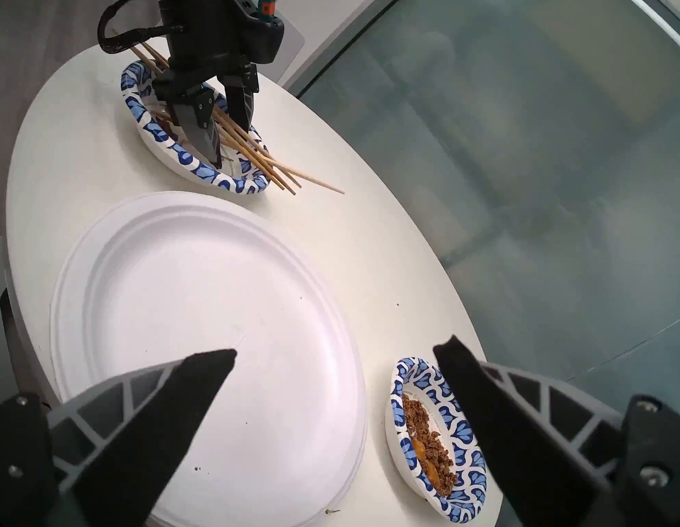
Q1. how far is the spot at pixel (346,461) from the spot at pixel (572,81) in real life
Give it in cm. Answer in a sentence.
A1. My estimate is 106.9 cm.

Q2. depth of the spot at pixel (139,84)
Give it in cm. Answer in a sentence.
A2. The depth is 28.7 cm.

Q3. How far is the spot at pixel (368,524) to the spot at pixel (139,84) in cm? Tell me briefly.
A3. Close to 44.6 cm.

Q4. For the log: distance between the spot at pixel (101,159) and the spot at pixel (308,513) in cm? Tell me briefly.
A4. ~31.6 cm

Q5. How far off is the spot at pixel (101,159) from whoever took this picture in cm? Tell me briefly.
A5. 25.8 cm or so.

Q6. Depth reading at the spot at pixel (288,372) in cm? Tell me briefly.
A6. Maybe 27.4 cm.

